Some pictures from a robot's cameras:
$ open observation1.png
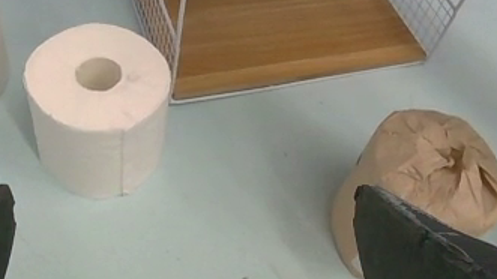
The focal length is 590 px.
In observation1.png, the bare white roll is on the left.
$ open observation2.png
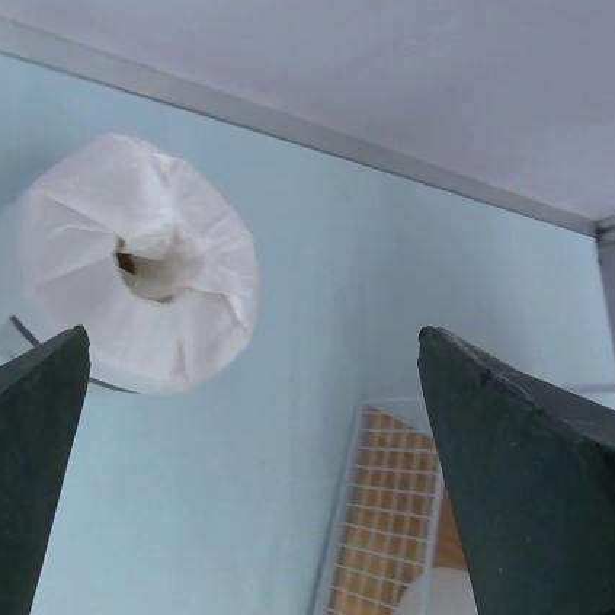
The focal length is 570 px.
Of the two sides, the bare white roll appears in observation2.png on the left.
